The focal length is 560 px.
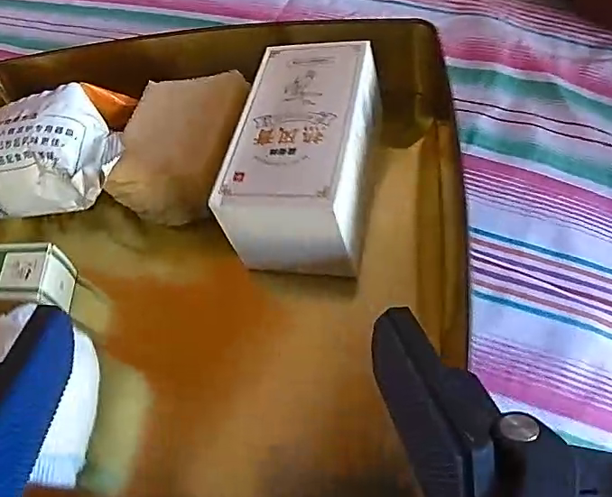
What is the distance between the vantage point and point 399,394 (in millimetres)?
105

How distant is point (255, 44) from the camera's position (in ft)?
0.896

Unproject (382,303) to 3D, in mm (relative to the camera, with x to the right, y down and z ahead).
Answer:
(33, 24, 239)

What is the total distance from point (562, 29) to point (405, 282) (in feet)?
0.646

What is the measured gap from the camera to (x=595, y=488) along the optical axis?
7.8cm

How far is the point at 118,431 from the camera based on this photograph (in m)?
0.227

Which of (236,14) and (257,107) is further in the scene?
(236,14)

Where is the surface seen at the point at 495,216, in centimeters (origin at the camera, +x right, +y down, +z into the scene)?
(8.9, -1.3, 24.9)

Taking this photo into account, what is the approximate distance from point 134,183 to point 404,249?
0.126 m

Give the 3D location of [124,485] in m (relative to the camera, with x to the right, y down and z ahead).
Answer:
(-0.073, 0.104, 0.214)

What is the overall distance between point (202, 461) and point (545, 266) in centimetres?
16.8

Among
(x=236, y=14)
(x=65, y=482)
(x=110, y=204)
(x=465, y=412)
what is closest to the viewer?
(x=465, y=412)

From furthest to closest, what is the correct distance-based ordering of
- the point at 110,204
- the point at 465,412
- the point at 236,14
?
the point at 236,14, the point at 110,204, the point at 465,412

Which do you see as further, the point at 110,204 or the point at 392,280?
the point at 110,204

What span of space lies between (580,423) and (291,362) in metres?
0.126

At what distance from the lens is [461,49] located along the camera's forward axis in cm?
30.4

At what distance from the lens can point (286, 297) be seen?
0.813 ft

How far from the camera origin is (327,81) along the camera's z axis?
0.755ft

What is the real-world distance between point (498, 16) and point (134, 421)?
30.3 centimetres

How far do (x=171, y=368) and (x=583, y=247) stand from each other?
19.4cm

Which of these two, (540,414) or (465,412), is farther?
(540,414)

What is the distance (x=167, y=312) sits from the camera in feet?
0.827

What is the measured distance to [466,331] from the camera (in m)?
0.174
